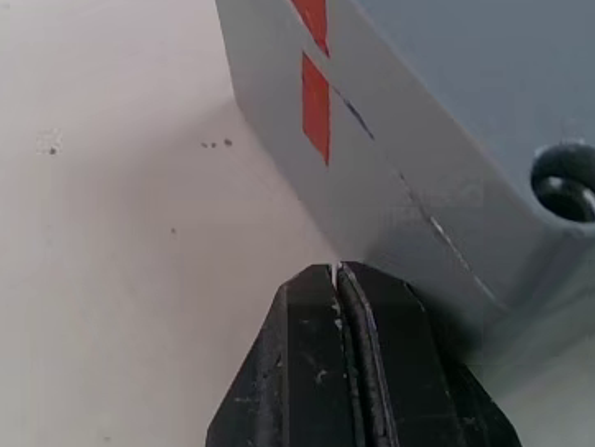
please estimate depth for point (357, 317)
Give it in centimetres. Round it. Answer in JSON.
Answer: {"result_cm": 8}
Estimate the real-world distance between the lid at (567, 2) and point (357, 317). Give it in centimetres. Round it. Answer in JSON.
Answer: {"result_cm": 4}
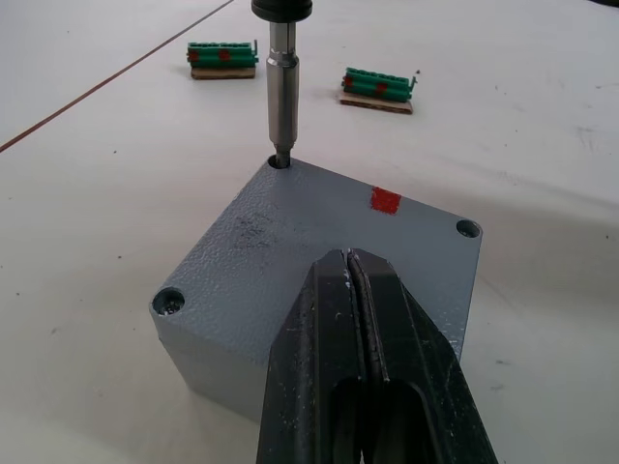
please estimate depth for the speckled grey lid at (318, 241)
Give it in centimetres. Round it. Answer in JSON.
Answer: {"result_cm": 11}
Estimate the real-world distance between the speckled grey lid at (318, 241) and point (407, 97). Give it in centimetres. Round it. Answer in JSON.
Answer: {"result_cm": 19}
